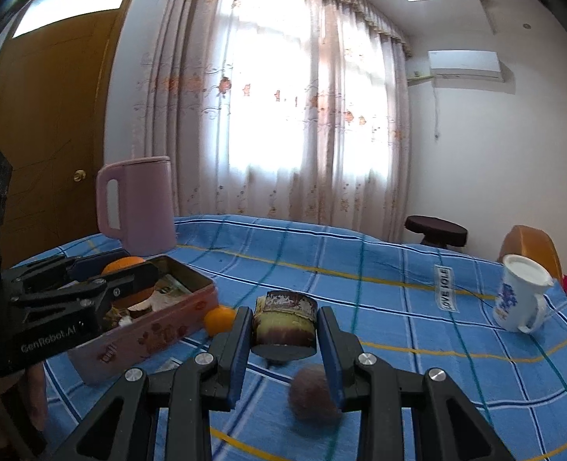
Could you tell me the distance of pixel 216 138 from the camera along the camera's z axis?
1118 millimetres

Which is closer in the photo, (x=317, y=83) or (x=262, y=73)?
(x=262, y=73)

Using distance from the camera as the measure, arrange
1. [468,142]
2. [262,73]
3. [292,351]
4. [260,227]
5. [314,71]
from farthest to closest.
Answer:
[468,142] > [314,71] > [262,73] > [260,227] > [292,351]

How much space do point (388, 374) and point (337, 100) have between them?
5.779 ft

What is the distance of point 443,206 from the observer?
6.729 ft

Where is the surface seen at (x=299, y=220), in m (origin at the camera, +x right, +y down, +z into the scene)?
(0.107, -0.065, 1.562)

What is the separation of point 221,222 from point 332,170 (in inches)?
49.12

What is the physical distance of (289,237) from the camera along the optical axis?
0.473m

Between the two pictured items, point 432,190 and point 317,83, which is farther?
point 432,190

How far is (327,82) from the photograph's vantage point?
140.1 centimetres

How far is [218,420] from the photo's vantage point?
140mm

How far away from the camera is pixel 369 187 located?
201.6 centimetres

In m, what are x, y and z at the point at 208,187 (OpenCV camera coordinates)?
(-0.378, -0.223, 1.152)

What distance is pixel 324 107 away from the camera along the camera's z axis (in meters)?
1.427

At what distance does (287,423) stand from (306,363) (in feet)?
0.242

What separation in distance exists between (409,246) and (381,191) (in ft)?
5.914

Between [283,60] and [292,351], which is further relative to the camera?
[283,60]

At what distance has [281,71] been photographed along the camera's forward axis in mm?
1222

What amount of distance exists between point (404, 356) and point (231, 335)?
0.218 m

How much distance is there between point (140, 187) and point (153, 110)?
2.293 ft

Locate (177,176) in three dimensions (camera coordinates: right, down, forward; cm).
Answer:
(-51.6, -27.4, 106.9)

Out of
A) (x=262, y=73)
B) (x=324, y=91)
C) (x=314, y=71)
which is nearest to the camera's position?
(x=262, y=73)

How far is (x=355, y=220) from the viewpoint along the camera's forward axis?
188.9 cm
